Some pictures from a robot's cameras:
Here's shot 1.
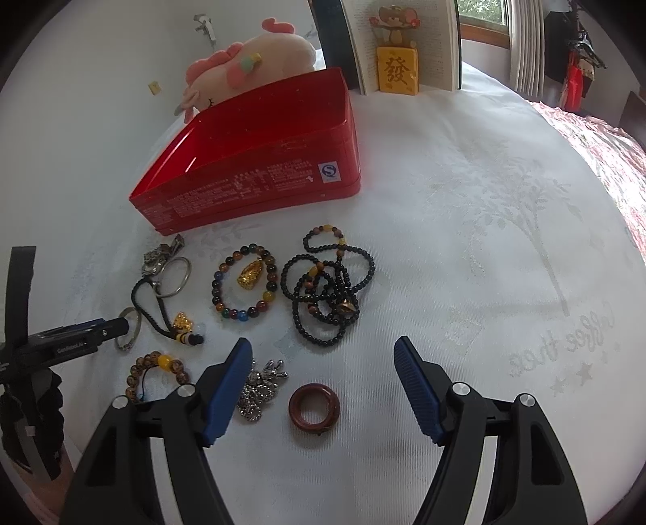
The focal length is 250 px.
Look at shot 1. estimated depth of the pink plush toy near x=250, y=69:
32.6 centimetres
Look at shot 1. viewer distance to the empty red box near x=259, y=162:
17.8 centimetres
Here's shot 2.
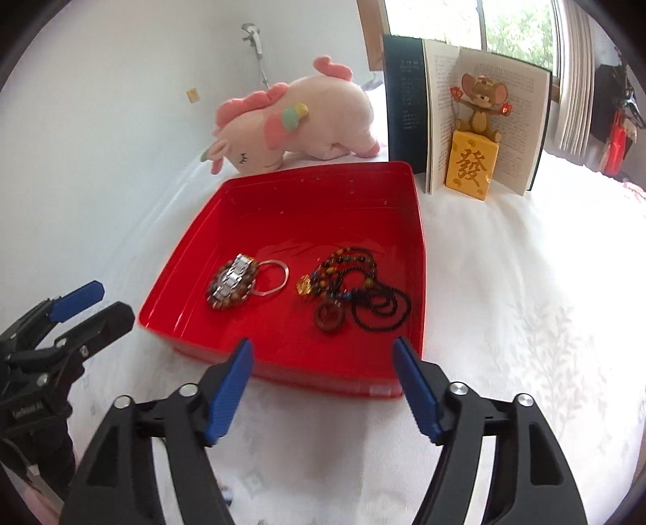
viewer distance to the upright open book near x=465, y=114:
23.6 centimetres
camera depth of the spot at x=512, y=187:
28.4 centimetres
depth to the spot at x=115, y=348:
26.4 centimetres
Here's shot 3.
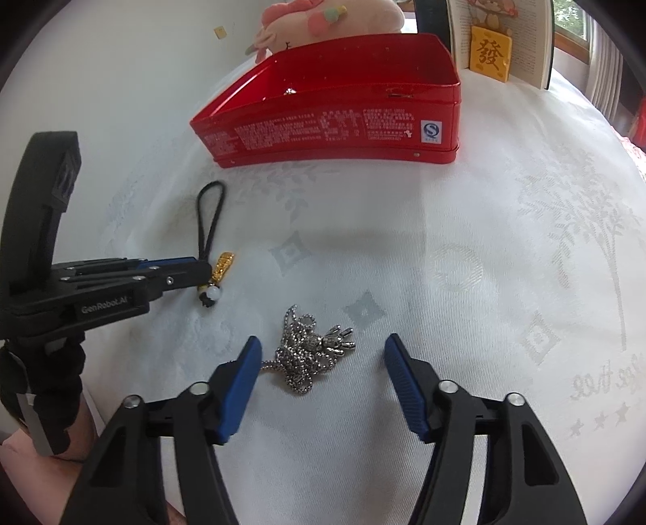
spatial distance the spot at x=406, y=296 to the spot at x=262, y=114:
17.6 centimetres
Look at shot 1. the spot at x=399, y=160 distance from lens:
21.9 centimetres
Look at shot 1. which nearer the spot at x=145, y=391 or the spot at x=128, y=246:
the spot at x=145, y=391
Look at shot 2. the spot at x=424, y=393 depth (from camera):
7.5 centimetres
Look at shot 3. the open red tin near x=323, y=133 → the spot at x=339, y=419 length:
19.7 centimetres
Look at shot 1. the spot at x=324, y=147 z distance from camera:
16.7 centimetres
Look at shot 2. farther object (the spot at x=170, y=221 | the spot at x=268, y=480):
the spot at x=170, y=221
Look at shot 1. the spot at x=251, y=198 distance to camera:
21.2 centimetres
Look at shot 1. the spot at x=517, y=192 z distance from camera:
16.7 centimetres
